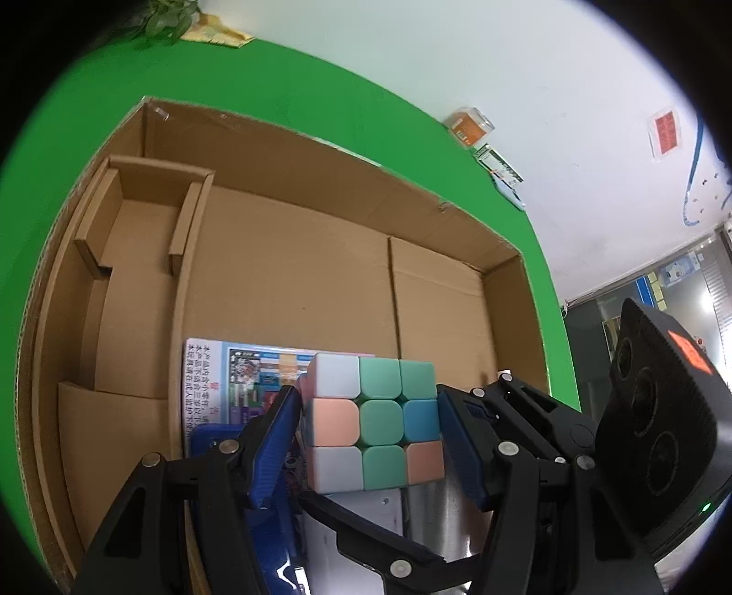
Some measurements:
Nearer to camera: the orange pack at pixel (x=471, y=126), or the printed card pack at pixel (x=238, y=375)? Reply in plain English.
The printed card pack is closer to the camera.
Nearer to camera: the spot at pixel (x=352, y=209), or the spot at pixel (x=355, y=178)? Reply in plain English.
The spot at pixel (x=355, y=178) is closer to the camera.
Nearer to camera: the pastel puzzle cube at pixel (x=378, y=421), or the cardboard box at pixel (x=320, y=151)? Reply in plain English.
The pastel puzzle cube is closer to the camera.
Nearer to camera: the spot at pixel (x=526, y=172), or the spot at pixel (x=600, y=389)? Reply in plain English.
The spot at pixel (x=526, y=172) is closer to the camera.
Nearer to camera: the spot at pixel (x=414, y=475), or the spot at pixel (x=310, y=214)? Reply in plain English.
The spot at pixel (x=414, y=475) is closer to the camera.
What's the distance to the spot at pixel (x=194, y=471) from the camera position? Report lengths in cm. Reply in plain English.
Approximately 6.1cm.
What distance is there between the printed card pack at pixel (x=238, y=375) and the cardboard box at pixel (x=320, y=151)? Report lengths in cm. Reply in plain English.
Estimated: 17.2cm.
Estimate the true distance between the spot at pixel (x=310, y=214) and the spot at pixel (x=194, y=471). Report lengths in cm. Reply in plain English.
My estimate is 23.6cm.
